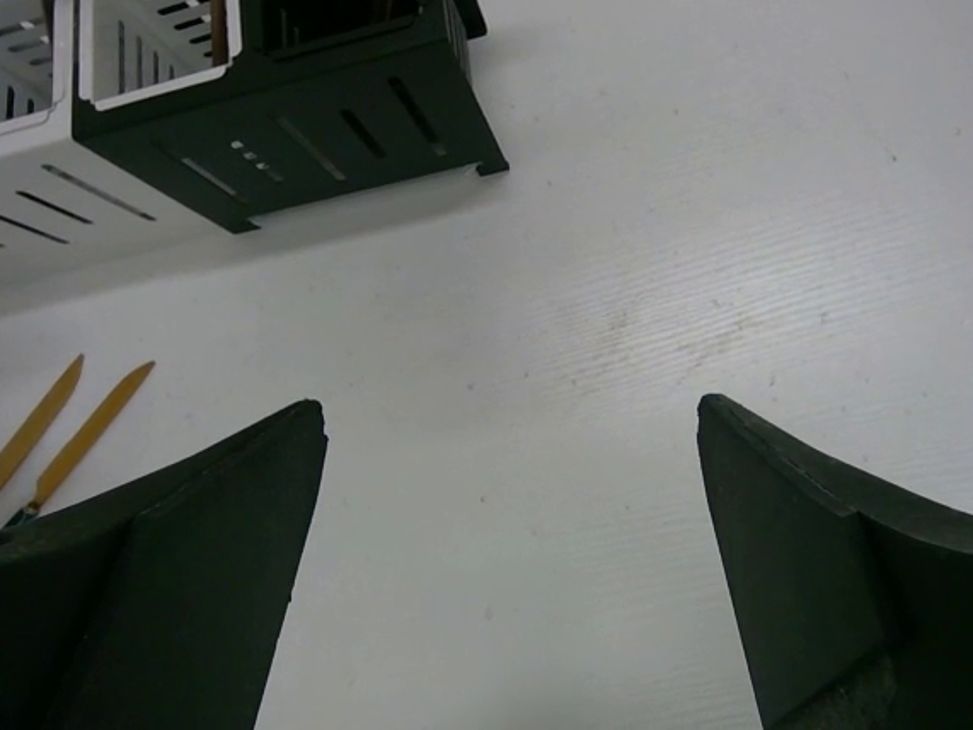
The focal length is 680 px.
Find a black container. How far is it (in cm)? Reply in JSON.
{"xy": [334, 103], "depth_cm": 32.0}
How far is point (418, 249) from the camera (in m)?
0.413
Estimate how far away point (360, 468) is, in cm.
38.9
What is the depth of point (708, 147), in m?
0.394
